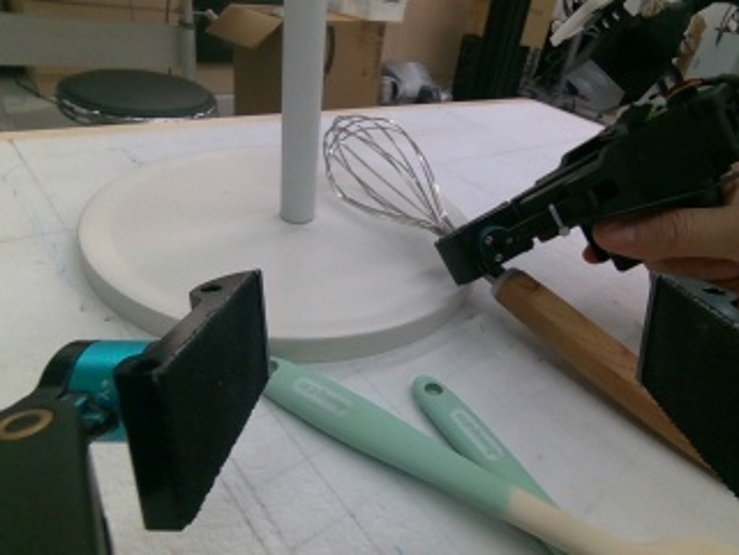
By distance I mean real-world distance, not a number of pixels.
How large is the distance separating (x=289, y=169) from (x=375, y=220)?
0.193 ft

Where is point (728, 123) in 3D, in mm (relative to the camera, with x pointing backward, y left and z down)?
(-178, -136, -58)

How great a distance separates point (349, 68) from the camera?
1.86m

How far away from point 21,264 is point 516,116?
52.4 cm

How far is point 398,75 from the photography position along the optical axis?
7.708 feet

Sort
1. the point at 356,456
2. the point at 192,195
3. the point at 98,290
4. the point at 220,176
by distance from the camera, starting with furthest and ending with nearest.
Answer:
the point at 220,176 > the point at 192,195 > the point at 98,290 > the point at 356,456

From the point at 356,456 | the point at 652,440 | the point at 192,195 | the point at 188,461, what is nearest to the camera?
the point at 188,461

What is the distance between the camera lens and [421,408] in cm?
19.3

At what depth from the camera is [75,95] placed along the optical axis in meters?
1.06

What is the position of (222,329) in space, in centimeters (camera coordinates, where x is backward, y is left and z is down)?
(-8.4, 2.4, 0.8)

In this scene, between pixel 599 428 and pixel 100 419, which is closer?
pixel 100 419

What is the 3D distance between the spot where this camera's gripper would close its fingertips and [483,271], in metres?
0.12

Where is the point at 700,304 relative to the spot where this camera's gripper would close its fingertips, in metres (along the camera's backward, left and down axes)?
(0.033, -0.037, -0.003)

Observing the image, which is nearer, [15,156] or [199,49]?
[15,156]

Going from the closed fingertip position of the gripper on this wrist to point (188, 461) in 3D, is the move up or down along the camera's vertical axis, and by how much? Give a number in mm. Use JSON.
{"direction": "down", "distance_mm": 18}

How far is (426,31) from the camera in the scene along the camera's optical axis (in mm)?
2955

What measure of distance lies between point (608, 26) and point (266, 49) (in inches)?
64.79

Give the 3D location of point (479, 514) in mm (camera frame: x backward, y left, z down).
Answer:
(-159, -36, 77)

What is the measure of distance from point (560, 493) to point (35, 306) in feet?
0.72

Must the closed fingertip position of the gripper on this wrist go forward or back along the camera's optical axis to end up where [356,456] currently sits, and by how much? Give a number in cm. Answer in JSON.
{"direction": "forward", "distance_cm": 6.0}

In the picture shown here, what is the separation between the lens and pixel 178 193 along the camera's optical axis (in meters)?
0.29

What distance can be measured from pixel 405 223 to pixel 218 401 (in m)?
0.23

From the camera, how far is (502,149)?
1.568ft

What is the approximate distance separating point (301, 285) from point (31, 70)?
234.7 centimetres

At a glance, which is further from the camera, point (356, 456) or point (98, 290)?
point (98, 290)

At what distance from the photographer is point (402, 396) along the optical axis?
0.651ft

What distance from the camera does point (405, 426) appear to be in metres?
0.17
